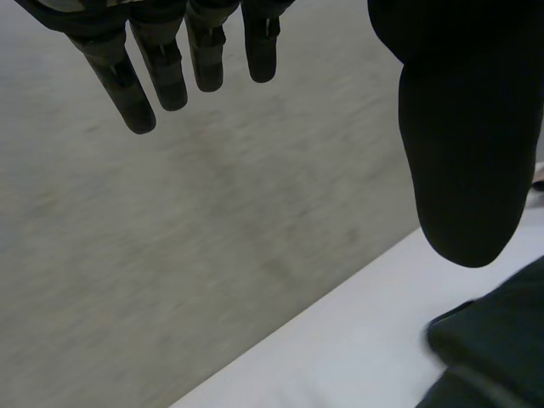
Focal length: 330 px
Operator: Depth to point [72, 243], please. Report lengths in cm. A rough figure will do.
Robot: Approximately 56 centimeters.
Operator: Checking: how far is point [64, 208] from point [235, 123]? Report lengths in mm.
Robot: I'd say 337 millimeters.
